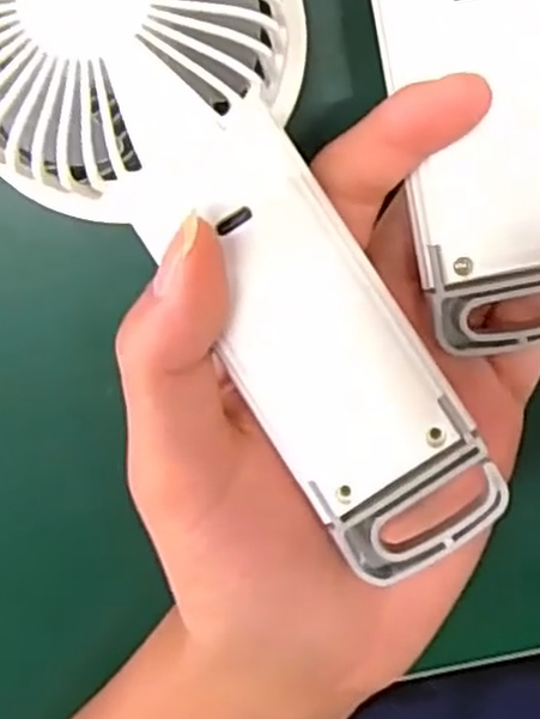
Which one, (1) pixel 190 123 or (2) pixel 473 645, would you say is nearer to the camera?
(1) pixel 190 123

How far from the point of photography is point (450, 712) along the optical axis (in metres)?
0.314

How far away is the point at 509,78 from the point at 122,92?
8.8 cm

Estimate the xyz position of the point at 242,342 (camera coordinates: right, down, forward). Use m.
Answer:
(-0.006, -0.004, 0.183)

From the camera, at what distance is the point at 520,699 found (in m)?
0.319

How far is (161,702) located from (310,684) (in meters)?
0.038

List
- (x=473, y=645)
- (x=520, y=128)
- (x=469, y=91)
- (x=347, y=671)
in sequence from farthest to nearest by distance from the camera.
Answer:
(x=473, y=645), (x=347, y=671), (x=520, y=128), (x=469, y=91)

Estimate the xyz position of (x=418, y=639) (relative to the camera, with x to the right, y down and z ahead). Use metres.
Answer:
(0.038, 0.070, 0.226)

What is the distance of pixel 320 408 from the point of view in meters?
0.185

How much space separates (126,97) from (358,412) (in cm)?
8.3

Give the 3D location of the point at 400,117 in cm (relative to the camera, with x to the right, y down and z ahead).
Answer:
(2.8, -5.2, 17.4)

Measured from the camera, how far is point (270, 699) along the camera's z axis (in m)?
0.212

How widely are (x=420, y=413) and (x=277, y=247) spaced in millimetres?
47

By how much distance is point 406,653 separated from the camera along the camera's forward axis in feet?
0.746

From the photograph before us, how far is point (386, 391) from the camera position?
7.20 inches

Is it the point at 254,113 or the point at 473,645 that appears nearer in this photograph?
the point at 254,113

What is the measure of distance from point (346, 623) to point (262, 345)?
7.1 centimetres

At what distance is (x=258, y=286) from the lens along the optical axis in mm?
180

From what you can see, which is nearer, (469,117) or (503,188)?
(469,117)

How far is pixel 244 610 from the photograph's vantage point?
7.44 inches

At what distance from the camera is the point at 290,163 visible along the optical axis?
0.596 feet

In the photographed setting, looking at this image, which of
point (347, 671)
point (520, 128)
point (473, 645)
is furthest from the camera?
point (473, 645)

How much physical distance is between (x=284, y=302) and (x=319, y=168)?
36mm
